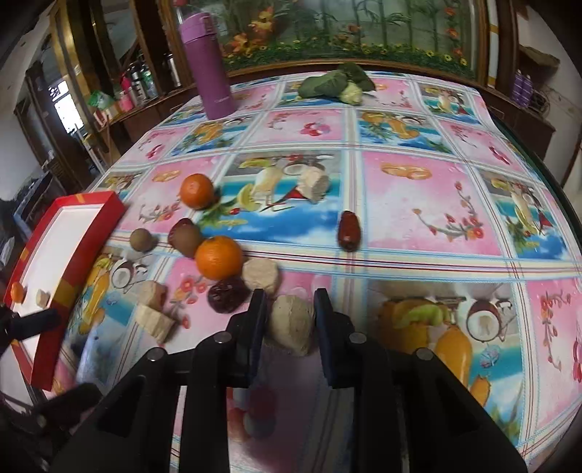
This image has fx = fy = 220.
camera range to point (420, 389) (millimeters) = 50
closer: the dark red wrinkled date at (227, 295) or the smaller brown round fruit at (141, 239) = dark red wrinkled date
Euclidean distance the orange tangerine at (218, 257) to the smaller brown round fruit at (141, 239) (millimeters) = 95
the orange tangerine at (218, 257) range from camera (millimeters) = 132
point (183, 217) compared to the brown kiwi-like fruit at (186, 237), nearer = brown kiwi-like fruit at (186, 237)
straight-line distance point (101, 303) to the lone oblong red date at (348, 230) (millimeters) = 225
the lone oblong red date at (348, 230) or point (132, 204) farther away = point (132, 204)
